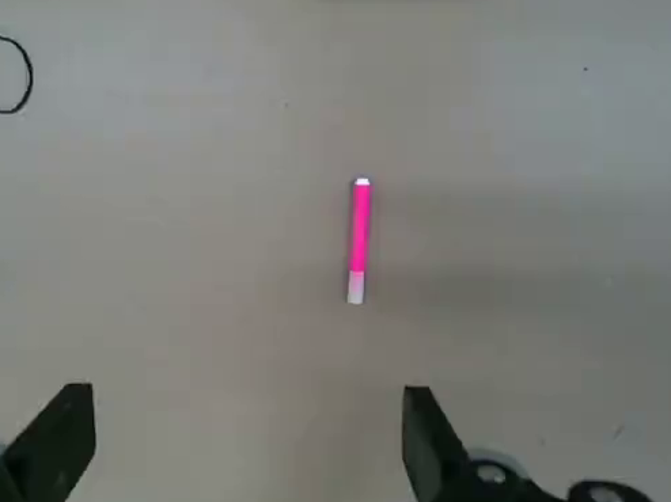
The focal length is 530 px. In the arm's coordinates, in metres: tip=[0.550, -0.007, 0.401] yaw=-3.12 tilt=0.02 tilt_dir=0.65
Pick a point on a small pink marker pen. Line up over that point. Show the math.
Small pink marker pen: at (363, 185)
Where the gripper would land: (283, 219)
Error right in the picture ≈ 0.081 m
Error up in the picture ≈ 0.036 m
Picture right, in the arm's axes = (cos(yaw), sin(yaw)) = (cos(-3.12), sin(-3.12)) = (-1.000, -0.022)
Picture up, in the arm's axes = (-sin(yaw), cos(yaw)) = (0.022, -1.000)
Move = error right × picture right + error up × picture up = 0.081 × (-1.000, -0.022) + 0.036 × (0.022, -1.000) = (-0.080, -0.038) m
Target = tip + move = (0.550, -0.007) + (-0.080, -0.038) = (0.470, -0.045) m
Length of the move = √((-0.080)² + (-0.038)²) = 0.089 m
Lined up already (within 0.02 m)? 0.089 ≥ 0.02, so no
